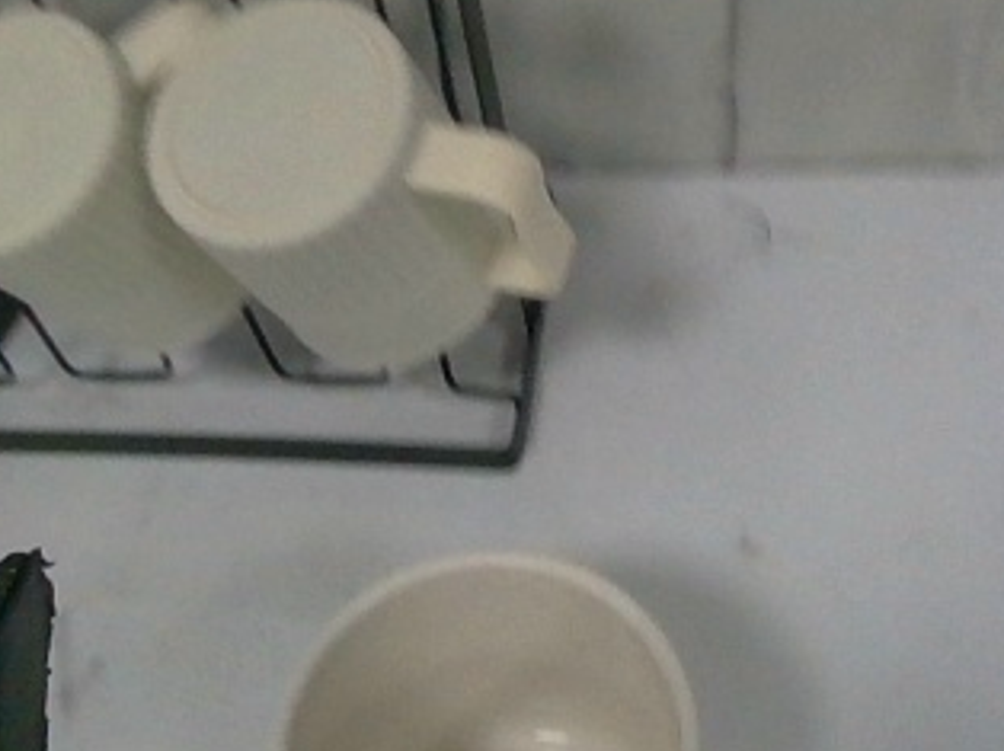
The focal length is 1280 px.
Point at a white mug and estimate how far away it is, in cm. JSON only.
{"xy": [308, 161], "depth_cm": 32.6}
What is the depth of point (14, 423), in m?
0.49
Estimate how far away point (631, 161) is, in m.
0.53
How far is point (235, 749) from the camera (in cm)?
37.9
